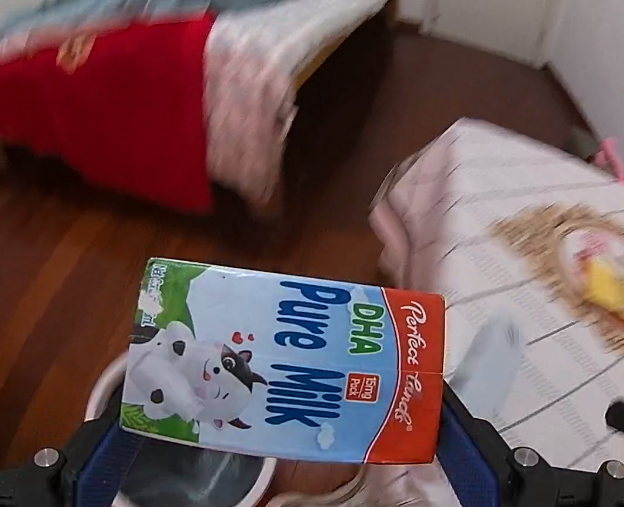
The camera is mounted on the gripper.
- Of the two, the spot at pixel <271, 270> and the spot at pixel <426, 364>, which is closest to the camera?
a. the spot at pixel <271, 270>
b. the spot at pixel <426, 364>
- b
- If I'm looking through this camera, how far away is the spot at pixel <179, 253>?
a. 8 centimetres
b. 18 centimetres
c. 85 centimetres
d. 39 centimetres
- c
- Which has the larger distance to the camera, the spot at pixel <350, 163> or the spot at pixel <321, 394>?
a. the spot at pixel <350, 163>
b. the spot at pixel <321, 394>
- a
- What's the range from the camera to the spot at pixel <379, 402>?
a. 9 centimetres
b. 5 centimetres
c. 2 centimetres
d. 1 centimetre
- a
